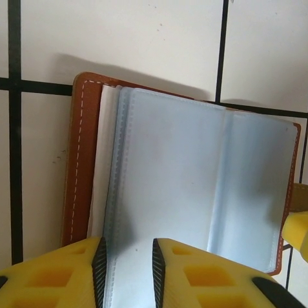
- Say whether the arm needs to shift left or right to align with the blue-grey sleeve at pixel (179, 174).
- I'm going with right.
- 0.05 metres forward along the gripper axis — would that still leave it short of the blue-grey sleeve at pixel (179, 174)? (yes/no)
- no
